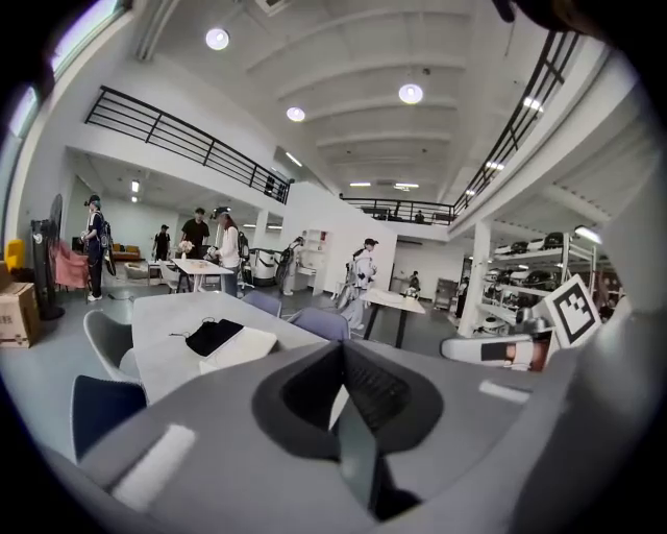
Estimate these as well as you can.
Operator: Of the spot at pixel <370, 223> and the spot at pixel <394, 196>, is the latter farther from the camera? (Y/N)
Robot: Y
Operator: Guess how far the spot at pixel <385, 202> is from the lens. Round it. Write numbers in words.
Robot: five hundred thirty-seven centimetres
Operator: Verify: the spot at pixel <262, 242> has smaller depth from the camera than the spot at pixel <405, 165>. (Y/N)
Robot: Y
Operator: Can you tell how far the spot at pixel <442, 201> is from the camera? Round it. Write numbers in words.
Robot: five hundred eighteen centimetres
Operator: Depth reading at the spot at pixel <438, 226>? Round it. Write numbers in words.
Robot: four hundred sixty centimetres
Operator: How much is the distance from the spot at pixel <442, 201> to the spot at pixel <370, 223>? Round it. Write numbers in words.
Robot: three hundred fifty-eight centimetres
